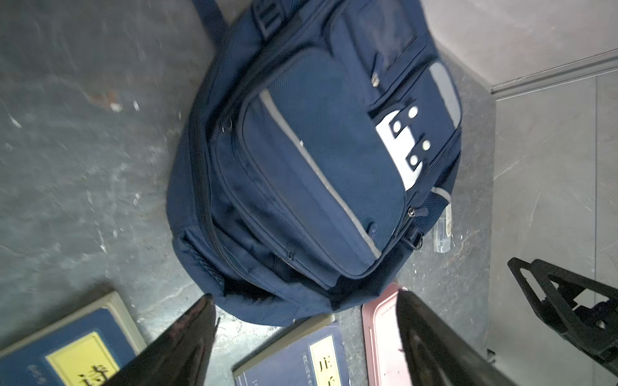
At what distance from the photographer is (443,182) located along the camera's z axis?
379 mm

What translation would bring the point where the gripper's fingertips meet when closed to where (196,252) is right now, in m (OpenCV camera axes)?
(-0.091, 0.001, 0.083)

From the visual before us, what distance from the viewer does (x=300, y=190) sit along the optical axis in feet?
0.710

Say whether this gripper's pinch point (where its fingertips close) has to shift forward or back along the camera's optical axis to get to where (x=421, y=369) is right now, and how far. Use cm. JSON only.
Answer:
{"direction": "back", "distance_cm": 1.9}

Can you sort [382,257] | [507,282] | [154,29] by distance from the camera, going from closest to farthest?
[154,29], [382,257], [507,282]

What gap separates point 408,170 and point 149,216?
1.093 ft

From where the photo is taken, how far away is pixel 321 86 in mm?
236

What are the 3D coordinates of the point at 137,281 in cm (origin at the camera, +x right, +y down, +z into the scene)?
(-15.4, 8.2, 19.5)

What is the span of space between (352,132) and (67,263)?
0.286 m

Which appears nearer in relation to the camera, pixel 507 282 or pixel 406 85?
pixel 406 85

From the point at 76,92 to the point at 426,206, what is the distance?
1.446 ft

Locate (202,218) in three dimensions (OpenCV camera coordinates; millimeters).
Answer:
(-80, 24, 163)

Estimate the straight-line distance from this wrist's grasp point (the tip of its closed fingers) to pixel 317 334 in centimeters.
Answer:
22.3

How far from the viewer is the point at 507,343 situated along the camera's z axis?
2.038 ft

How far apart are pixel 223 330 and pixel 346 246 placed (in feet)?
0.521

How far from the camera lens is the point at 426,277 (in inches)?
17.45

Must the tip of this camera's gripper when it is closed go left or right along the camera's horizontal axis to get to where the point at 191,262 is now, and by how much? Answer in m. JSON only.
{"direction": "left", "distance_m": 0.093}

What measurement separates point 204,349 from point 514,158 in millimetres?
855

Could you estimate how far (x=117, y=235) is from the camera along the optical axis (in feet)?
0.613

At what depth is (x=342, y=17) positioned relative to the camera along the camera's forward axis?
25.5cm

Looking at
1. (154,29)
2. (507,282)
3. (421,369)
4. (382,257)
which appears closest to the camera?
(421,369)

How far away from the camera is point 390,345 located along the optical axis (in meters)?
0.338

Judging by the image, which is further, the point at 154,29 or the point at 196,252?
the point at 154,29

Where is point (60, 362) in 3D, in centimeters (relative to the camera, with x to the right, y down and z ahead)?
(-18.4, 12.4, 16.0)

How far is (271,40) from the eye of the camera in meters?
0.223

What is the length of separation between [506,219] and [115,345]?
0.873 metres

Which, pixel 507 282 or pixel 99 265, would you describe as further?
pixel 507 282
